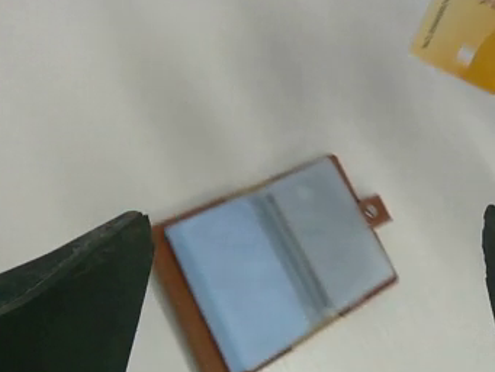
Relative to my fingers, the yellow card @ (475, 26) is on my right.
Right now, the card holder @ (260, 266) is 21.3 centimetres from the gripper tips.
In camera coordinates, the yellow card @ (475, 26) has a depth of 26.3 centimetres.
